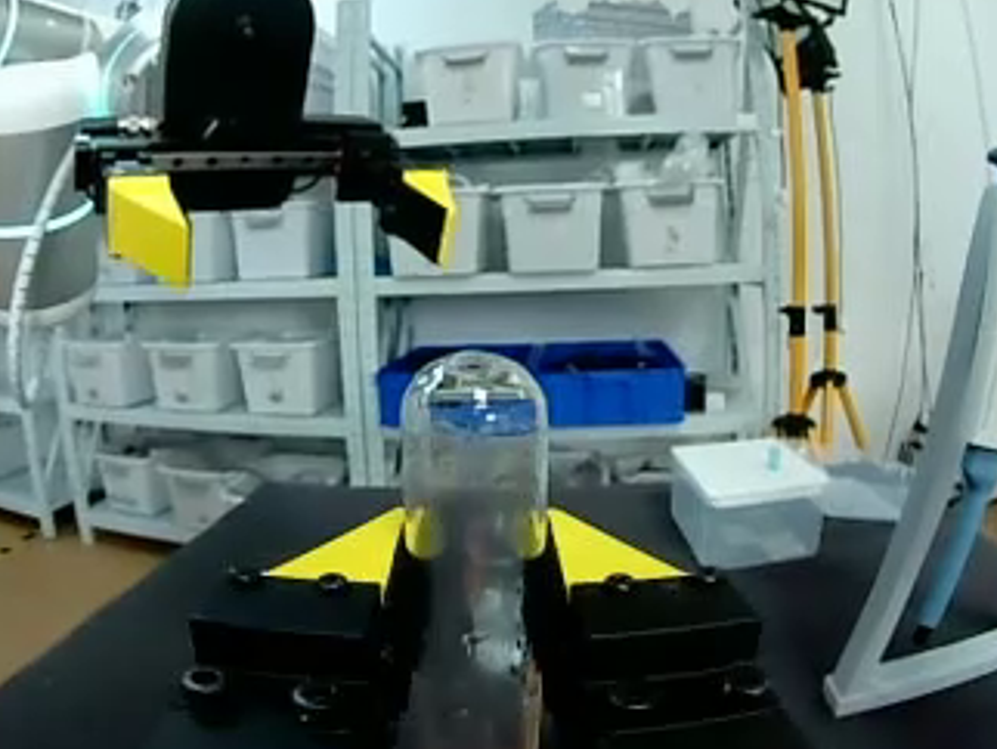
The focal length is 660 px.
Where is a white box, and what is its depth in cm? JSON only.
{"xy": [552, 221], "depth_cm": 169.0}
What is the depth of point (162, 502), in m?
2.04
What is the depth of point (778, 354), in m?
1.67
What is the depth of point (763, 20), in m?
1.51
